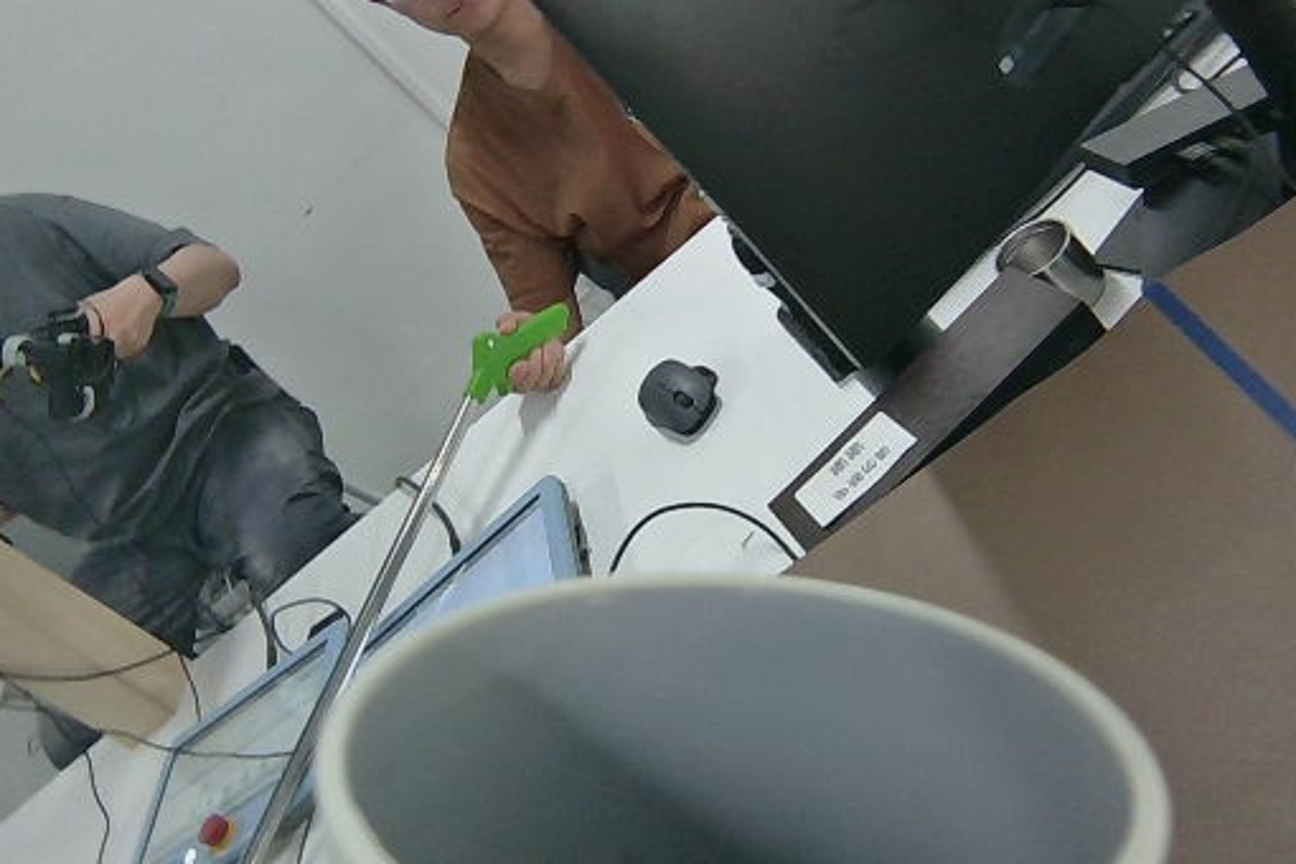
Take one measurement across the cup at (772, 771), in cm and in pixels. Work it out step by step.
Physical span ~ 8.4 cm
Endpoints: (318, 771), (1157, 771)
Span in pixels = 1157 - 318 = 839 px
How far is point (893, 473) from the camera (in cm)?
71.1
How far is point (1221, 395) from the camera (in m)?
0.552
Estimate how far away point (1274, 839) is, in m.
0.402
